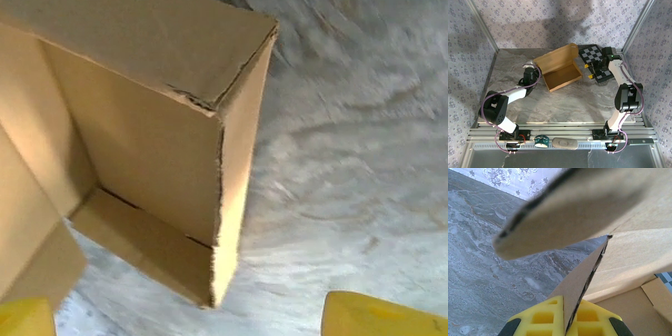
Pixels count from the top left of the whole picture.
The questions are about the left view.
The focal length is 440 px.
Is the paper box seen at (139, 138) less than 40 cm away from the gripper tips or not? Answer in JSON.
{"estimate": true}

